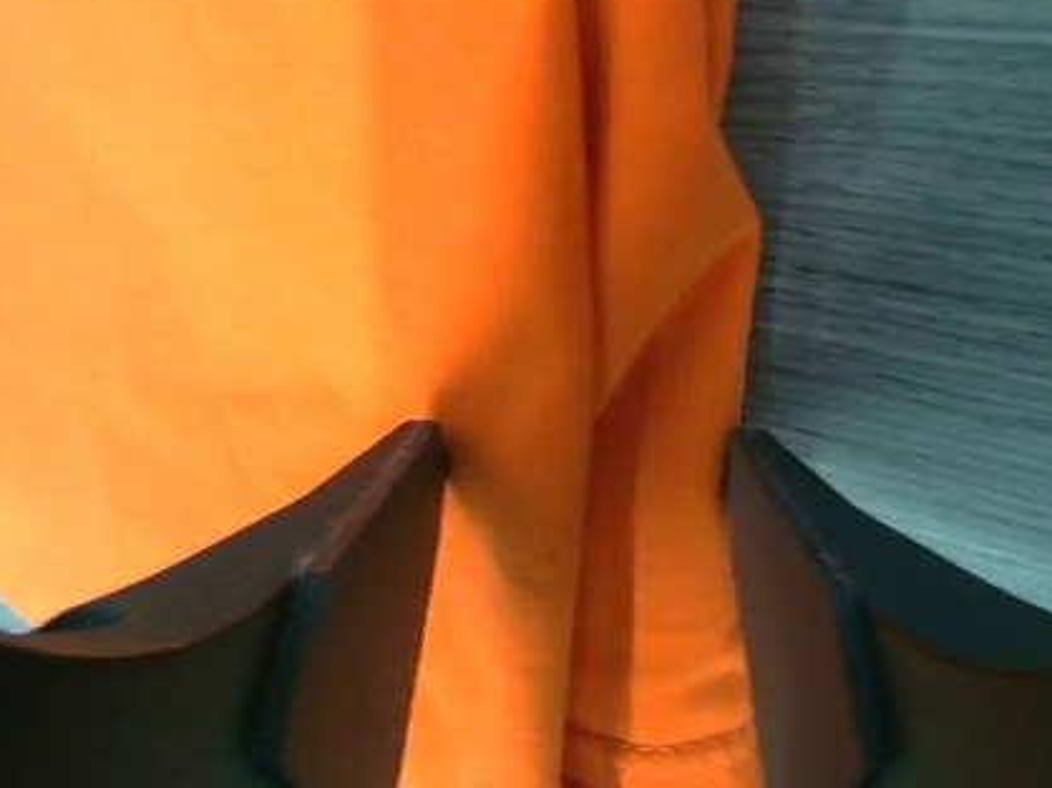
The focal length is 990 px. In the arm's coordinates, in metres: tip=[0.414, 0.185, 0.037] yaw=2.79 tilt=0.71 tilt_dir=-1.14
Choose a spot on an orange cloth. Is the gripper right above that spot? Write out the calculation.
Orange cloth: pixel (260, 71)
Going straight down, the gripper lands at: (579, 442)
Offset right in the picture: about -0.048 m
Offset up in the picture: about 0.053 m
Picture right, in the arm's axes = (cos(yaw), sin(yaw)) = (cos(2.79), sin(2.79)) = (-0.939, 0.344)
Picture up, in the arm's axes = (-sin(yaw), cos(yaw)) = (-0.344, -0.939)
Move = offset right * picture right + offset up * picture up = -0.048 * (-0.939, 0.344) + 0.053 * (-0.344, -0.939) = (0.027, -0.066) m
Goal = tip + move = (0.414, 0.185) + (0.027, -0.066) = (0.441, 0.119) m
Length of the move = sqrt(0.027^2 + (-0.066)^2) = 0.071 m
Lined up (within 0.02 m)? 0.071 >= 0.02, so no
